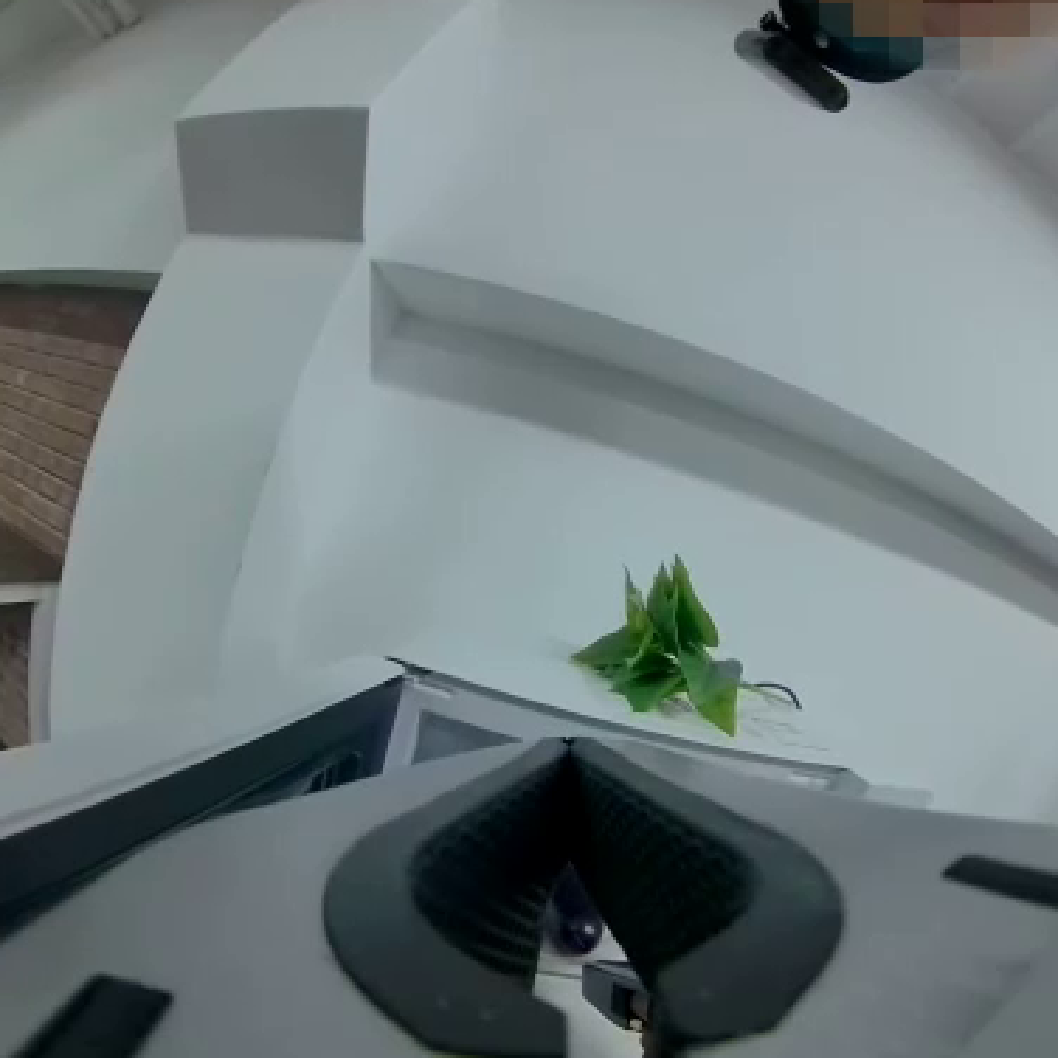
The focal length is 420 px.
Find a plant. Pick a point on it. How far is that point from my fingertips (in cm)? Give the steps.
Where the fingertips would meet: at (597, 733), depth ≈ 11.0 cm
Plant: at (662, 642), depth ≈ 34.4 cm
Ahead = object depth - fingertip depth = 34.4 - 11.0 = 23.4 cm
Right of the fingertips ≈ 7.1 cm
Down from the fingertips ≈ 3.4 cm
Total distance = sqrt(ahead^2 + right^2 + down^2) = sqrt(23.4^2 + 7.1^2 + 3.4^2) = 24.7 cm
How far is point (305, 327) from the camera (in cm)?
51.0
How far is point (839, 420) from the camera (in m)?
0.64
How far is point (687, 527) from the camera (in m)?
0.74
